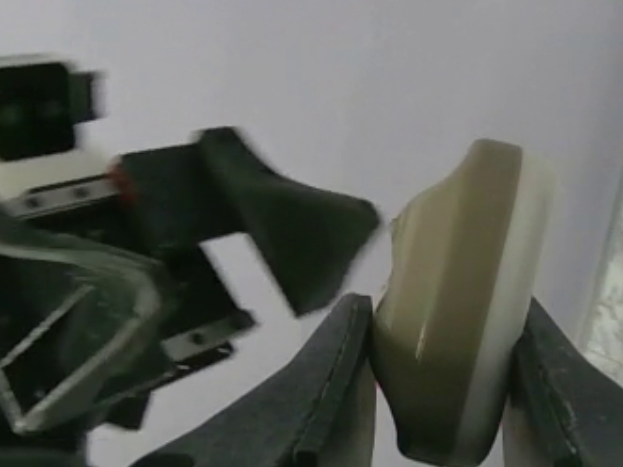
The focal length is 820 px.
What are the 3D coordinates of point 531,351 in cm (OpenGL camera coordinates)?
(3.0, -1.6, -10.8)

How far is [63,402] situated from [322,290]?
109 mm

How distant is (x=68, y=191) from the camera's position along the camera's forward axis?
0.359 metres

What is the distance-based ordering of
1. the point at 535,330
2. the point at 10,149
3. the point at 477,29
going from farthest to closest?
the point at 477,29, the point at 10,149, the point at 535,330

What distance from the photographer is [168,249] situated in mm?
360

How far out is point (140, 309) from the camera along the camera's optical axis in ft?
0.847

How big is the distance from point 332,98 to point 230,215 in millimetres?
441

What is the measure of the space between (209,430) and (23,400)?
22.3cm

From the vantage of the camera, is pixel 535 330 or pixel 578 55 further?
pixel 578 55

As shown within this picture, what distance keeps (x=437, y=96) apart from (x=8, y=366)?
58.7 cm

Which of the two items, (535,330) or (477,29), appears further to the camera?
(477,29)

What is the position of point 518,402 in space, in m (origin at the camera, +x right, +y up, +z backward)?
(0.027, -0.022, -0.104)

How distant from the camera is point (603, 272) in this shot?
763mm

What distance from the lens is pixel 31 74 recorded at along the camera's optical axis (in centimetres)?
36.9

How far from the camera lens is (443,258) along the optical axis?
0.378ft

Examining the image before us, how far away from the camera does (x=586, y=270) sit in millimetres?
852

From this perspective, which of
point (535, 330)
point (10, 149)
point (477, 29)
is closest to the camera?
point (535, 330)

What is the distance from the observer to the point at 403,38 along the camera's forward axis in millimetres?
793

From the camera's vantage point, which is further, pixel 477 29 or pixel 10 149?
pixel 477 29

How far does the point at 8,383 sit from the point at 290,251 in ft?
0.382

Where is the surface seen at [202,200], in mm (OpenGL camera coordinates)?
(-46, 15, -374)

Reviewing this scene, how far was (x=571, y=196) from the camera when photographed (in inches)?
33.06

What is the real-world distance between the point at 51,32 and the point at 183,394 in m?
0.354
